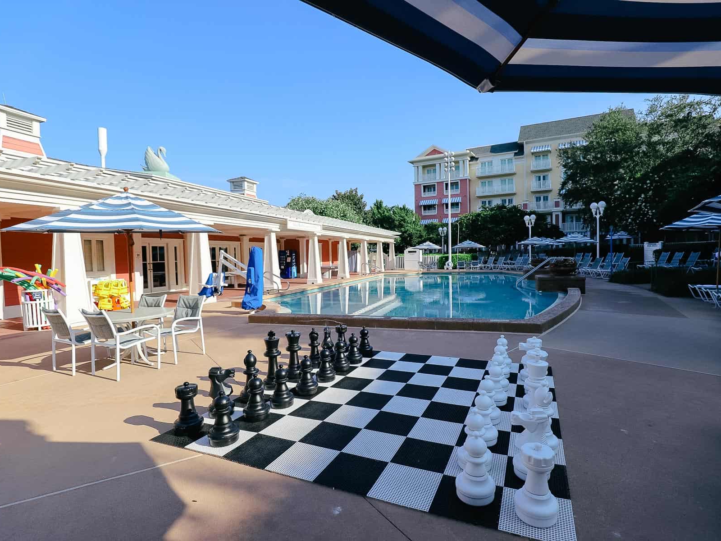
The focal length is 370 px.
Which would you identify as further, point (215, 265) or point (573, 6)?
point (215, 265)

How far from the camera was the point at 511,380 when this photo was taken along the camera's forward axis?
3747mm

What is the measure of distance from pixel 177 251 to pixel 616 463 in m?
15.5

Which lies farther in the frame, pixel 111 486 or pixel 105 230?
pixel 105 230

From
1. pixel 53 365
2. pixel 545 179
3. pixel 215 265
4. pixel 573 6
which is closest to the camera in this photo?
pixel 573 6

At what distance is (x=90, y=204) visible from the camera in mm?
5115

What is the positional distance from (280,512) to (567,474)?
1.67 metres

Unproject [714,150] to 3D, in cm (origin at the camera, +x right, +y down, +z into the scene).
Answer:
(1498, -507, 1469)

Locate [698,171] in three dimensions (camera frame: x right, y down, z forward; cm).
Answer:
(1286, -377, 1325)

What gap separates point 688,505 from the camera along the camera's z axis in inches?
71.9

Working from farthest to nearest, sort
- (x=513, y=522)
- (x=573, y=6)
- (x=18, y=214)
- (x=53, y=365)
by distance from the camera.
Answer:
(x=18, y=214) > (x=53, y=365) > (x=513, y=522) > (x=573, y=6)

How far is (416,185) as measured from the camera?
149ft

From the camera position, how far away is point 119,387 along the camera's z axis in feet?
13.0

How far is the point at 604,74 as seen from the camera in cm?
181

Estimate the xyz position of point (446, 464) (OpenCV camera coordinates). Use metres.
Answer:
(0.55, 1.23, 2.29)

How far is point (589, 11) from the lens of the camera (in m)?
1.45

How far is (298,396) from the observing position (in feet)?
11.5

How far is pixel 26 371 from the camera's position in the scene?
469 centimetres

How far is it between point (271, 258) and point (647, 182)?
2315cm

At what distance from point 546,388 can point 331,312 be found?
23.9 feet

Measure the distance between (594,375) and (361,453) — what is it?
287 centimetres

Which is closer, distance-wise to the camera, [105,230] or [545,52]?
[545,52]

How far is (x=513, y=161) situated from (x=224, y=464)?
145 feet
